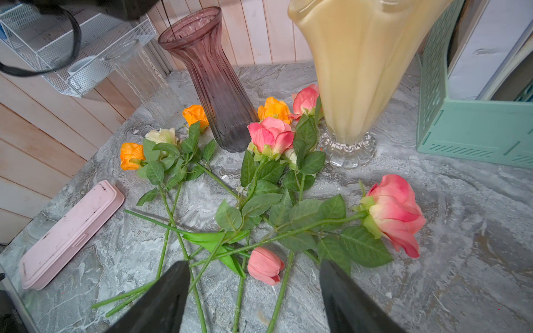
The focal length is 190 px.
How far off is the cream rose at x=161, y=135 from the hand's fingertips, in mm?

435 millimeters

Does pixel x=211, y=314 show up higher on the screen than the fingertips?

No

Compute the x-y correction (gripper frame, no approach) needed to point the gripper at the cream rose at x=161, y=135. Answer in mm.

Left: 230 millimeters, down: 55 millimeters

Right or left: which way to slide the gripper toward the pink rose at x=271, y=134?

Right

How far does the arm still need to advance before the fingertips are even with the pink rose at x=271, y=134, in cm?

21.1 centimeters

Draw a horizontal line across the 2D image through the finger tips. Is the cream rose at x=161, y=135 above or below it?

Above

